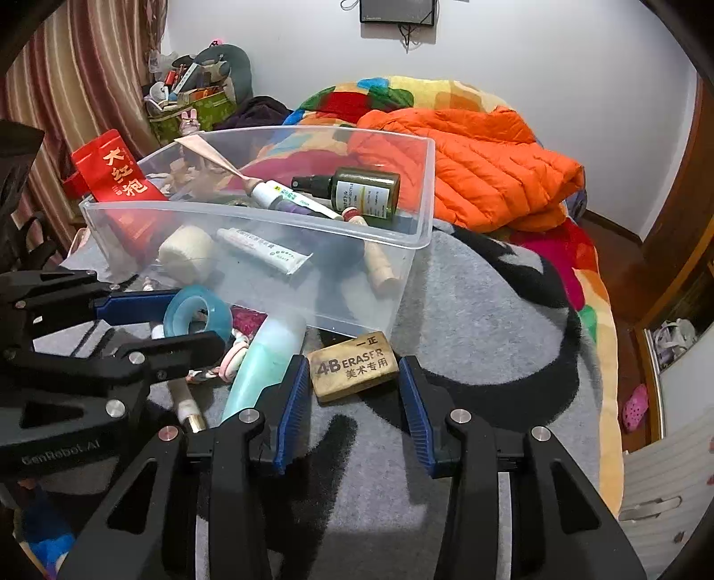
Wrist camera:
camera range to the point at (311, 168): 239mm
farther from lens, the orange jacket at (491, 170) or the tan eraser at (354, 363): the orange jacket
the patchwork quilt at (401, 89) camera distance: 656mm
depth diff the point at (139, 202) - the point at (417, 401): 31mm
